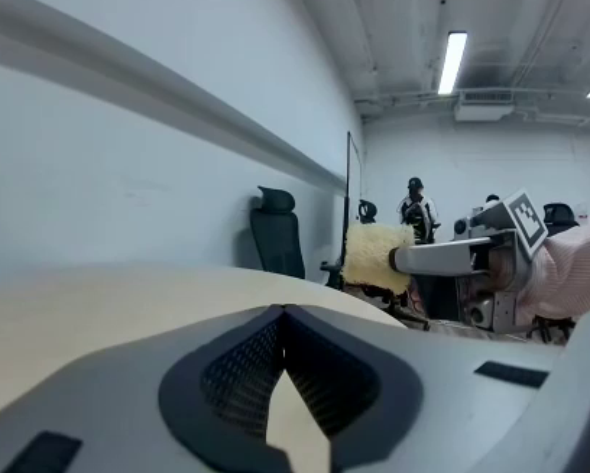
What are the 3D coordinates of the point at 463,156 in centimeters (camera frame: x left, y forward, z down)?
(-300.8, 315.0, -128.6)

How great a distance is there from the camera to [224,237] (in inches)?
45.65

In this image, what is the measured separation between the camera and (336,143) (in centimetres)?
228.8

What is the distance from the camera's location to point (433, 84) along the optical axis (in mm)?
2599

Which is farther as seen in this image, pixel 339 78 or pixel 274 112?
pixel 339 78

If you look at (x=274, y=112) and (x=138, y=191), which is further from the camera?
(x=274, y=112)

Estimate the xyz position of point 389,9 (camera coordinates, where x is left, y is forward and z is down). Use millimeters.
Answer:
(-1076, 1475, -2383)

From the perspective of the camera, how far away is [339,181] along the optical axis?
8.373 ft

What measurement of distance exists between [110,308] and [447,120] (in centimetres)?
480.6

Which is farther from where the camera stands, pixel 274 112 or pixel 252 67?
pixel 274 112

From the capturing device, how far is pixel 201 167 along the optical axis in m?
0.947

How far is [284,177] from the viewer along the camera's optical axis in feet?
5.355

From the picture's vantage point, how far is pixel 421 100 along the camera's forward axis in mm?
2954

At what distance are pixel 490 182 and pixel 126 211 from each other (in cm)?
470.8

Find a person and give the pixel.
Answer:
[415,207]

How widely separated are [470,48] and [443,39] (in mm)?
482

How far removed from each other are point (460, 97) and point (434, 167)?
126.4cm

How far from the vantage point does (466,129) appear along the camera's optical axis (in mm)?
3062
